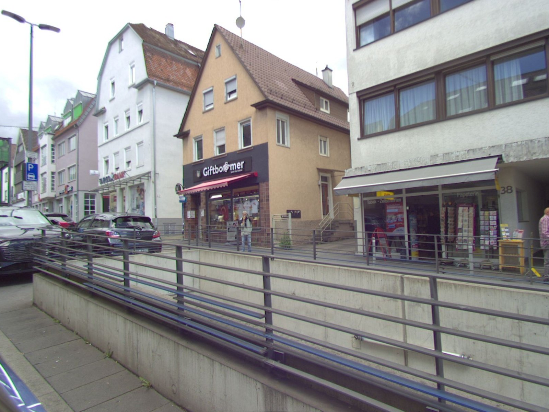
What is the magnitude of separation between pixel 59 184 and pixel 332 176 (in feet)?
106

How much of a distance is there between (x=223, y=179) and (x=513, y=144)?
12824 mm

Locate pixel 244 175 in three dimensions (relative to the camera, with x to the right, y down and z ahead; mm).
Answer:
(-1466, -1467, 16934)

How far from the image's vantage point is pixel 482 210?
10409 millimetres

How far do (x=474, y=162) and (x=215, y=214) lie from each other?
45.4 ft

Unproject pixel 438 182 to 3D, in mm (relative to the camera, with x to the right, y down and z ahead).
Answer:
(4464, -624, 9276)

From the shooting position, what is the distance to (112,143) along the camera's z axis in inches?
1112

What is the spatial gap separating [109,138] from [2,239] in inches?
944

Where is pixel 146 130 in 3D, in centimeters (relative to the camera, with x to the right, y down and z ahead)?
(-897, -512, 2414)

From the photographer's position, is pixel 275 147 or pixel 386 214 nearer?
pixel 386 214

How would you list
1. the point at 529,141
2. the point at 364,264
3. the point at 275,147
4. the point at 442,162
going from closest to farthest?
the point at 529,141
the point at 442,162
the point at 364,264
the point at 275,147

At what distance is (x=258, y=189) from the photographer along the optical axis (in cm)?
1857

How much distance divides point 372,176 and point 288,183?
20.7 feet

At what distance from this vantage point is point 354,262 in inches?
444

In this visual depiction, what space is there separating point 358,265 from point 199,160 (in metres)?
14.2

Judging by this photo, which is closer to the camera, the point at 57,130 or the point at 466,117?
the point at 466,117

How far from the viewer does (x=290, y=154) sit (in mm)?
17327

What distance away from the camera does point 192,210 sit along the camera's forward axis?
67.4ft

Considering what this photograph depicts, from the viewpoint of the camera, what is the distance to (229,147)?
1808 centimetres

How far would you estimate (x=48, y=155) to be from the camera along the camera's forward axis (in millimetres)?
38085

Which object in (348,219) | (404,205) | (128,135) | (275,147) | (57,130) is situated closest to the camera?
(404,205)

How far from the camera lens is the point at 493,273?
923cm

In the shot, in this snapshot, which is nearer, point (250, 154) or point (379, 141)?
point (379, 141)
